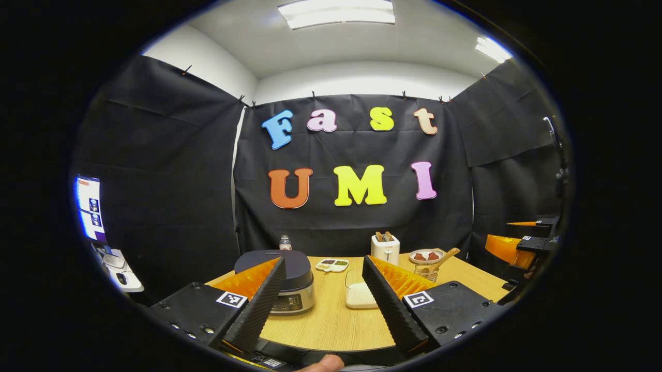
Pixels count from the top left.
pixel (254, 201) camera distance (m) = 1.058
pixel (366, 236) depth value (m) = 0.981
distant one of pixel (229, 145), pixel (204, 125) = pixel (229, 145)
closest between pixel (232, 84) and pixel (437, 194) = pixel (437, 194)
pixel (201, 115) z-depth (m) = 0.764
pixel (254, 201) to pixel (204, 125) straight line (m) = 0.728
